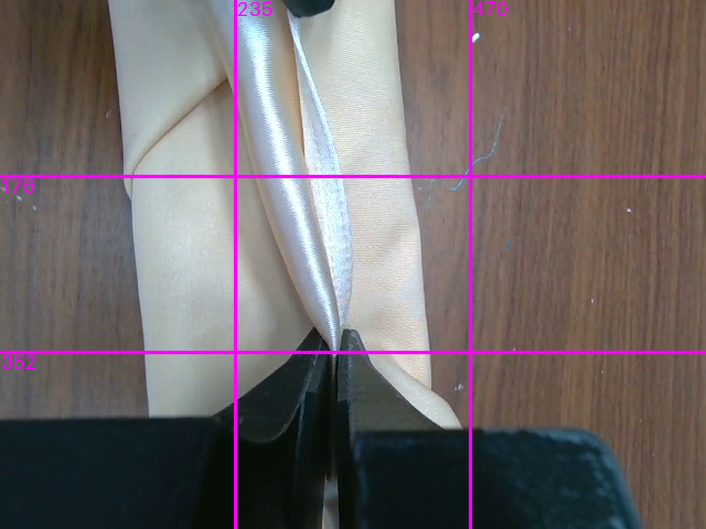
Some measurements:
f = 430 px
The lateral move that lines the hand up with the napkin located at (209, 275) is 4 centimeters left.
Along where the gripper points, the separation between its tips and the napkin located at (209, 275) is 1 centimeter.
